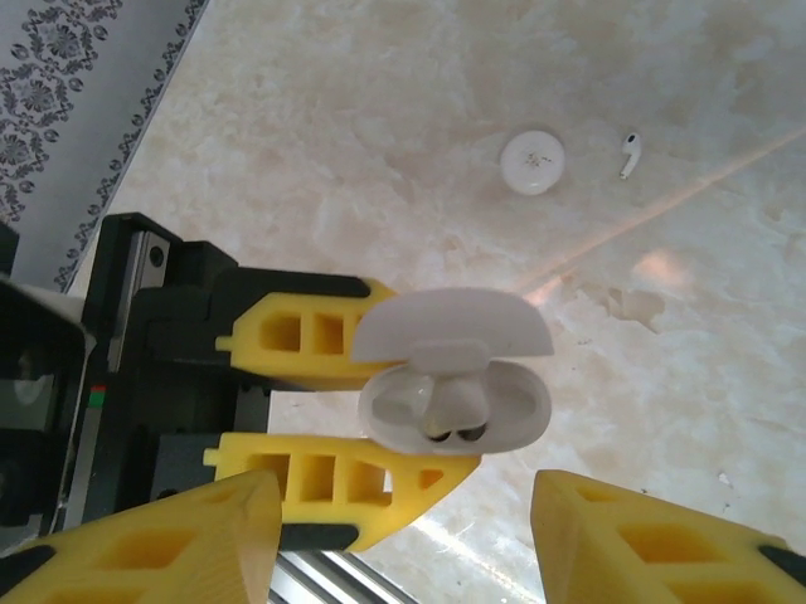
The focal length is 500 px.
Estimate depth: the marble table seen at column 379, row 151. (in mm) 441
Let's figure out how wide the round white disc-like case is. (in mm) 49
Estimate the camera's range to the round white disc-like case. (in mm) 376
